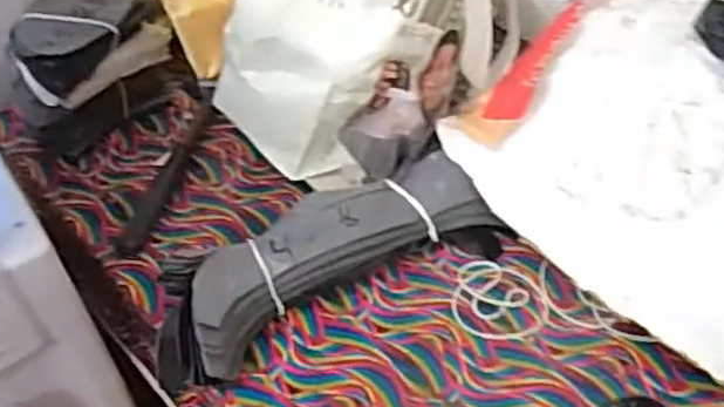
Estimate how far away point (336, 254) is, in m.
0.555
